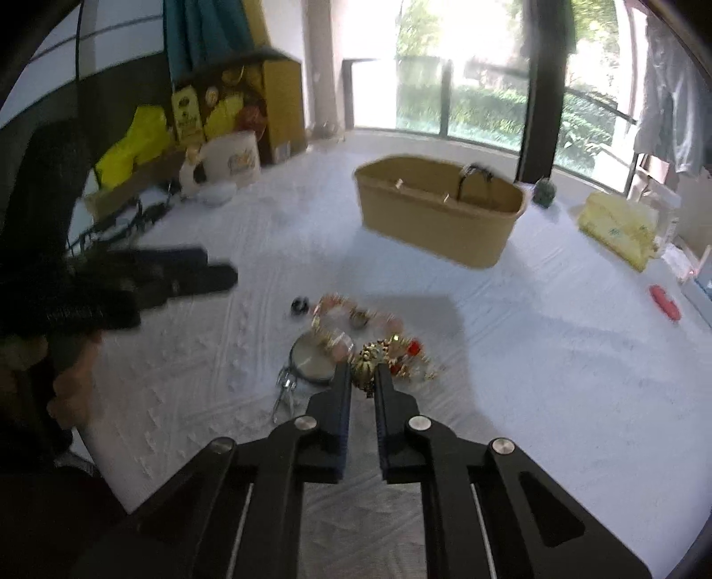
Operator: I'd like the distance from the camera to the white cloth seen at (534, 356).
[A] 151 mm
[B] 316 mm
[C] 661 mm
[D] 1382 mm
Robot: A
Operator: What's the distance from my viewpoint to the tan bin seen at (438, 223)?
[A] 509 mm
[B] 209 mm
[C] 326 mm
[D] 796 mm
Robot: B
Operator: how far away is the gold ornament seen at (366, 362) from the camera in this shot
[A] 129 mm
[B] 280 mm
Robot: A
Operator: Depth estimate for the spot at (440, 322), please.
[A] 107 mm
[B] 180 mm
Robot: B
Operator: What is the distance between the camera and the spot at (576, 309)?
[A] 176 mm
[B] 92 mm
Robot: A
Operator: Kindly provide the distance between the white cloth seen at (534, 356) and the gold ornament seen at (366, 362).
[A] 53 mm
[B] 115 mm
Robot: B
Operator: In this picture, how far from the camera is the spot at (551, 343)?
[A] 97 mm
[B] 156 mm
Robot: B
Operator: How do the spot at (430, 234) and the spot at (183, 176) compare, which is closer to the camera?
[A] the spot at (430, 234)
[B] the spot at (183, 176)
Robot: A
